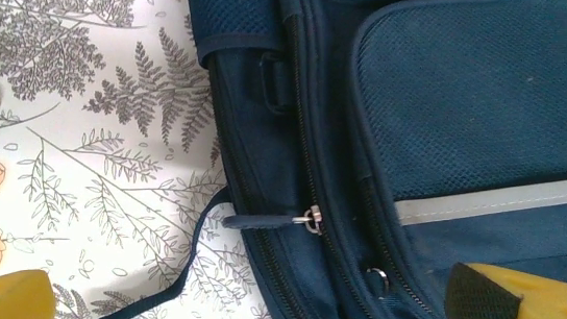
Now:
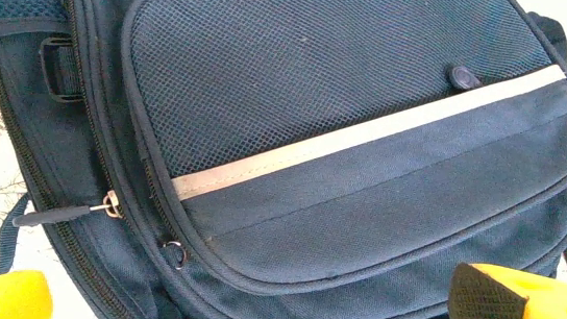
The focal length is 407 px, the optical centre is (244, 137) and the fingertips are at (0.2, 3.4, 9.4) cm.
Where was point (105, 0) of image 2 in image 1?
[325, 22]
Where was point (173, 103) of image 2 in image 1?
[396, 126]
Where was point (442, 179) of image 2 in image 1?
out of view
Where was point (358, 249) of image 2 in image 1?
out of view
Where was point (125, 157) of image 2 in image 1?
[333, 174]
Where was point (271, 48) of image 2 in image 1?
[494, 84]
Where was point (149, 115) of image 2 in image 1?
[374, 134]
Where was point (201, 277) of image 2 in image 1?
[401, 313]
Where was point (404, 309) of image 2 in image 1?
out of view
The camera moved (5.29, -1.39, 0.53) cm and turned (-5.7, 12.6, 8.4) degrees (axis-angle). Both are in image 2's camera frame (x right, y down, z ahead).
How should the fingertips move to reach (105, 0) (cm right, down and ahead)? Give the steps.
In image 1: (325, 22)
Lens distortion: small
With the camera's turn undone = (325, 22) rotated by (5.7, -12.6, -8.4) degrees = (215, -25)
Parallax in x = 215 - 105 = 110 px
Pixels from centre = 215 - 244 = -29 px
Depth = (focal length * move right - pixels from centre * move ahead) / parallax = (407 * 5.29 - (-29) * 0.53) / 110 = (2153.03 - (-15.37)) / 110 = 2168.4 / 110 = 19.7 cm
Right of the camera = (x - centre x) * depth / focal length = (105 - 244) * 19.7 / 407 = -6.7 cm
Down from the camera = (y - centre y) * depth / focal length = (0 - 137) * 19.7 / 407 = -6.6 cm
Offset = (right, down, depth) - fingertips = (-6.7, -6.6, 19.7) - (0.2, 3.4, 9.4) = (-6.9, -10.0, 10.3) cm
Between the fingers? no
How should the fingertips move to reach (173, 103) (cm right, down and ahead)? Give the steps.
In image 1: (396, 126)
Lens distortion: small
With the camera's turn undone = (396, 126) rotated by (5.7, -12.6, -8.4) degrees = (296, 72)
Parallax in x = 296 - 173 = 123 px
Pixels from centre = 296 - 244 = 52 px
Depth = (focal length * move right - pixels from centre * move ahead) / parallax = (407 * 5.29 - 52 * 0.53) / 123 = (2153.03 - 27.56) / 123 = 2125.47 / 123 = 17.3 cm
Right of the camera = (x - centre x) * depth / focal length = (173 - 244) * 17.3 / 407 = -3.0 cm
Down from the camera = (y - centre y) * depth / focal length = (103 - 137) * 17.3 / 407 = -1.4 cm
Offset = (right, down, depth) - fingertips = (-3.0, -1.4, 17.3) - (0.2, 3.4, 9.4) = (-3.2, -4.8, 7.9) cm
Between the fingers? no
